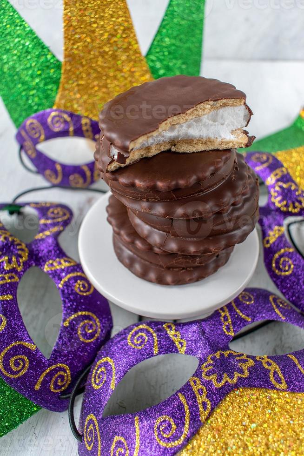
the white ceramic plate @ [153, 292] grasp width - 9.4 cm.
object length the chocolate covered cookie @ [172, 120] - 7.3 cm.
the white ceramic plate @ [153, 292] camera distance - 35.1 cm.
